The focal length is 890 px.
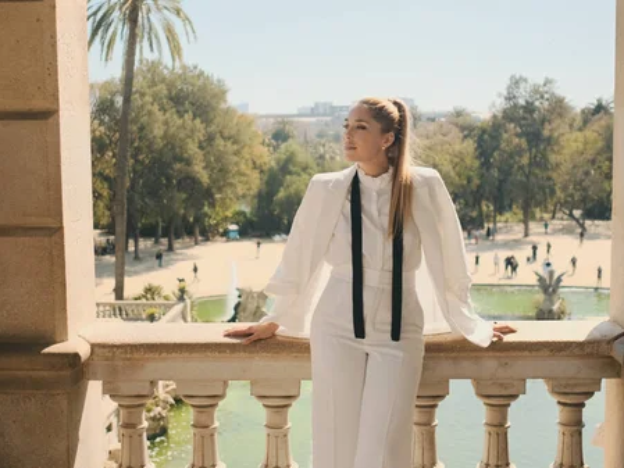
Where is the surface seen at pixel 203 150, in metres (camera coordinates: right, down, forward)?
(-5.95, -4.58, 48.99)

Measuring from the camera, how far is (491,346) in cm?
351

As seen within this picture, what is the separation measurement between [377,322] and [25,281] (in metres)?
1.39

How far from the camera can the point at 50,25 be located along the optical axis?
336cm

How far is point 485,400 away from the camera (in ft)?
11.7

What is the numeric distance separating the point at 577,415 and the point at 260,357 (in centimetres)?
130

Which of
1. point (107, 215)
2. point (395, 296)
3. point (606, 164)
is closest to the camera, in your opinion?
point (395, 296)

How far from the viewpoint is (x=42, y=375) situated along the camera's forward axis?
3447 mm

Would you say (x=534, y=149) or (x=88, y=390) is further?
(x=534, y=149)

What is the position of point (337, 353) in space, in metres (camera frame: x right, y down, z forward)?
(0.09, 0.43, 3.17)

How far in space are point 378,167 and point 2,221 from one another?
57.7 inches

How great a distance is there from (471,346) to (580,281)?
4051 centimetres

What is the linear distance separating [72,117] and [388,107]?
4.09ft

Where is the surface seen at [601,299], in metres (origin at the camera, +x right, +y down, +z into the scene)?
(12.39, 2.80, 38.14)

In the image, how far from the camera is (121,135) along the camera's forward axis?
31.9m

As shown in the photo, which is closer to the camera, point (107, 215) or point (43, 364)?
point (43, 364)

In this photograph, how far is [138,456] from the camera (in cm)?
360

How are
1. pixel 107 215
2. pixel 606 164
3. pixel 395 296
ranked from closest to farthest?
pixel 395 296, pixel 107 215, pixel 606 164

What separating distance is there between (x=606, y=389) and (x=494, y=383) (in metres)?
0.56

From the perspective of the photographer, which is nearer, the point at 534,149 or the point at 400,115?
the point at 400,115

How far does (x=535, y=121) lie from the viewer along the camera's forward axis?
5738 cm

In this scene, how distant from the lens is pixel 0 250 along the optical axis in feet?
11.4

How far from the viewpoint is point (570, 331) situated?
364 centimetres
